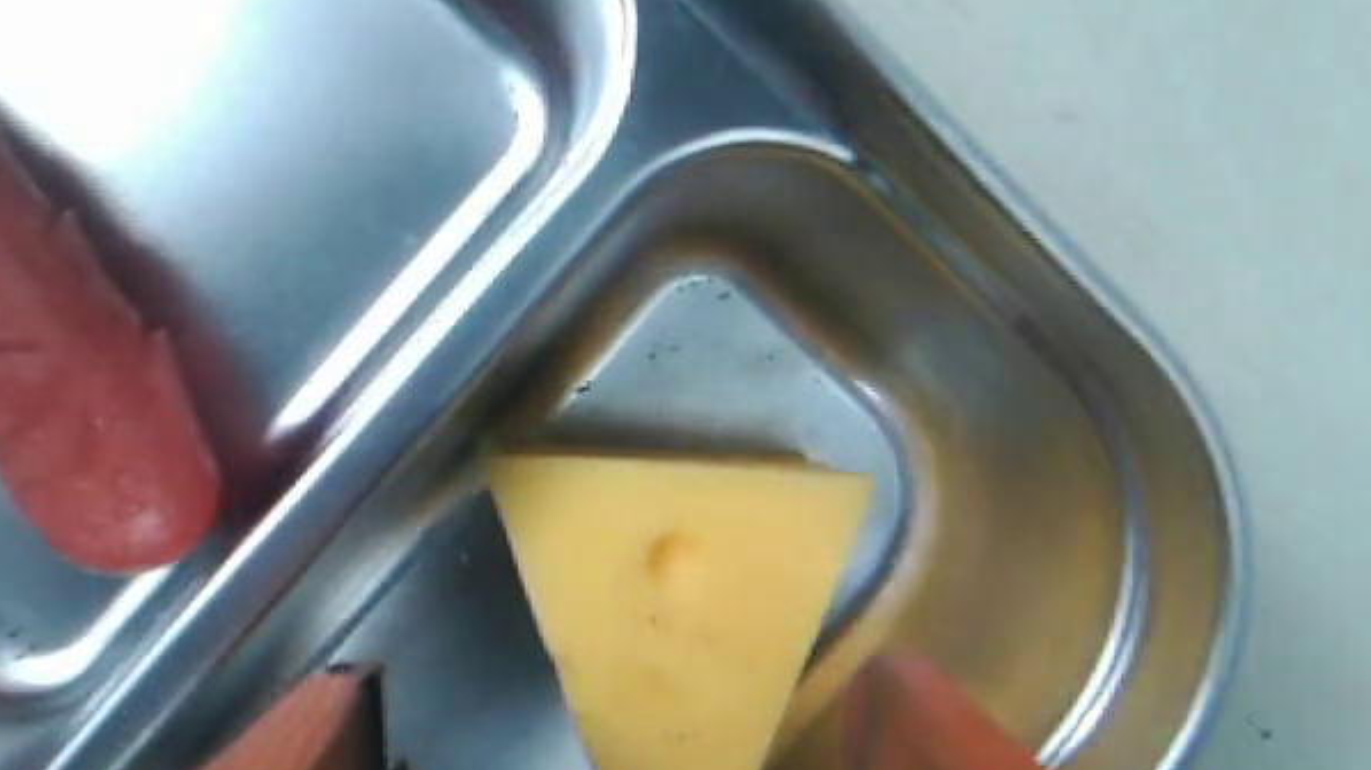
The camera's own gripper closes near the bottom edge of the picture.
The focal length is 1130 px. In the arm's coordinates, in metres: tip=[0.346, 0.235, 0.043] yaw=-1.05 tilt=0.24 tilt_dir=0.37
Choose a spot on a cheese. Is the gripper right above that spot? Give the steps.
Cheese: at (682, 631)
Spot straight below the gripper: (616, 651)
Offset right in the image ≈ 0.009 m
Offset up in the image ≈ 0.003 m
Image right, in the arm's axes = (cos(yaw), sin(yaw)) = (cos(-1.05), sin(-1.05)) = (0.498, -0.867)
Image up, in the arm's axes = (-sin(yaw), cos(yaw)) = (0.867, 0.498)
Move = offset right · image right + offset up · image up = 0.009 · (0.498, -0.867) + 0.003 · (0.867, 0.498) = (0.007, -0.006) m
Target = tip + move = (0.346, 0.235) + (0.007, -0.006) = (0.353, 0.229) m
Distance to move = √(0.007² + (-0.006)²) = 0.009 m
Lined up (within 0.02 m)? 0.009 < 0.02, so yes
